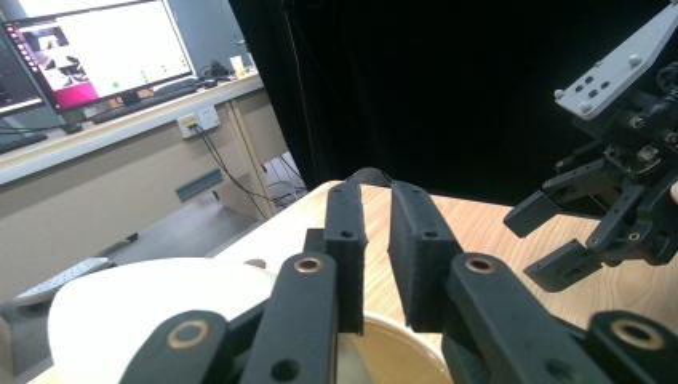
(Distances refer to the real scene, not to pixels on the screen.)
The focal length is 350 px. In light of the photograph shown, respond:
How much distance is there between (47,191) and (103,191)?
156 mm

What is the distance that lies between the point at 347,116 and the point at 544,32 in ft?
2.568

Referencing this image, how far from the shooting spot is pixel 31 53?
4.294 ft

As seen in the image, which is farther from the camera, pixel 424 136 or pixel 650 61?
pixel 424 136

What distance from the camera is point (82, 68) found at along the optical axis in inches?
55.95

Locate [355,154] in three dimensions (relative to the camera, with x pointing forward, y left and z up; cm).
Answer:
(158.8, -7.5, 17.3)

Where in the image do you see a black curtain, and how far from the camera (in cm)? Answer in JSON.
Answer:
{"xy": [448, 82], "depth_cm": 111.7}

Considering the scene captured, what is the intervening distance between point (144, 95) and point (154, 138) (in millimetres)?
453

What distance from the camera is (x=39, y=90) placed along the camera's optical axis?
134.1 centimetres

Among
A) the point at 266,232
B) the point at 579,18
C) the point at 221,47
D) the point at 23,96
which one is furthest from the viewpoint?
the point at 221,47

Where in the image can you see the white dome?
(146, 312)

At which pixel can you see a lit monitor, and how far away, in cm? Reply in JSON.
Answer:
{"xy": [98, 55], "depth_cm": 145.3}

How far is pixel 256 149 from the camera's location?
1638 mm

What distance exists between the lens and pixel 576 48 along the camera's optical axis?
82.7 cm

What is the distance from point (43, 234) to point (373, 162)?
1247mm

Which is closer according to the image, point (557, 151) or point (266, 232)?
point (266, 232)

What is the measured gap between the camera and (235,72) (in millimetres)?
1770

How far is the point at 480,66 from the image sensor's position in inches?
40.01

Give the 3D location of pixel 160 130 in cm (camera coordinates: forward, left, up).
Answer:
(134.2, 69.4, 24.1)

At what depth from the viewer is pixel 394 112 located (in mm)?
1343
